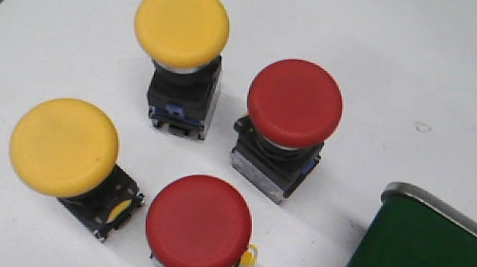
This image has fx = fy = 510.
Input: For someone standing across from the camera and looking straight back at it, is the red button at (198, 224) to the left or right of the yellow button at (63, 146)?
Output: left
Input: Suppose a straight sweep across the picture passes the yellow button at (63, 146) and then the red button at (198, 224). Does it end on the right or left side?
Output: right
